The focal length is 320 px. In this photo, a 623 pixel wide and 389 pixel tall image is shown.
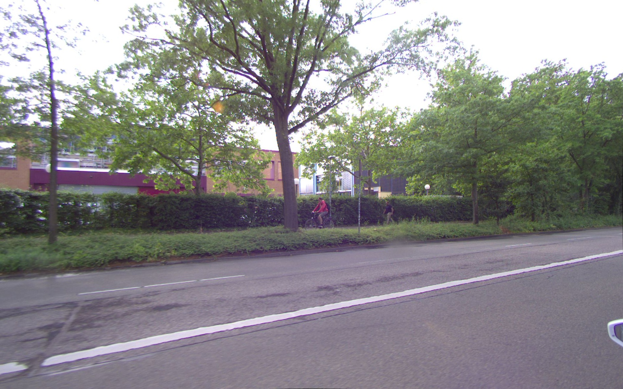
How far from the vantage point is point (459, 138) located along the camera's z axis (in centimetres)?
1739

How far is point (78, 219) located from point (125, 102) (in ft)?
29.2

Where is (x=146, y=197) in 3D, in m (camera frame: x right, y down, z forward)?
(-9.01, 0.01, 17.19)

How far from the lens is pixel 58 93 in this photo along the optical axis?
8776mm

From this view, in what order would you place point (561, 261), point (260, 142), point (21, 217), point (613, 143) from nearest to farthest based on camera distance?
point (561, 261), point (21, 217), point (260, 142), point (613, 143)

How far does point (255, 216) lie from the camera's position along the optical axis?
1978 centimetres

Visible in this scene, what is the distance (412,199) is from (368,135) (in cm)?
692

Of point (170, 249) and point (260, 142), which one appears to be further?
point (260, 142)

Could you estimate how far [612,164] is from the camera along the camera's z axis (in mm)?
26849

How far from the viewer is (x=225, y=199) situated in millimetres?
18927

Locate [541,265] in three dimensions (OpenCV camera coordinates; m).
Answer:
(4.96, 1.44, 6.97)

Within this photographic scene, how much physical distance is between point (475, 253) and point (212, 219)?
1400 cm

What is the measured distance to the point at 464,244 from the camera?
11.4 meters

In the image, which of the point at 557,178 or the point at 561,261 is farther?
the point at 557,178

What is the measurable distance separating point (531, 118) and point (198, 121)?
1762 centimetres

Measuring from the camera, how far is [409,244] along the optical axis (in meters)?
11.6

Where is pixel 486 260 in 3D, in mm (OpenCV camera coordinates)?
(4153, 1474, 7705)

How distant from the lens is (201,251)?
31.4 feet

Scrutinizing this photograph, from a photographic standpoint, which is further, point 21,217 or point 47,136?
point 21,217

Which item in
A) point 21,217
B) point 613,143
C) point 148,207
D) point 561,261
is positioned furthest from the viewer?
point 613,143

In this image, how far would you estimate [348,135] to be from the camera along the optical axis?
22.8 metres

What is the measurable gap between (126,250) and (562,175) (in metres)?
26.8

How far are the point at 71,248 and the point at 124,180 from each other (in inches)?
923
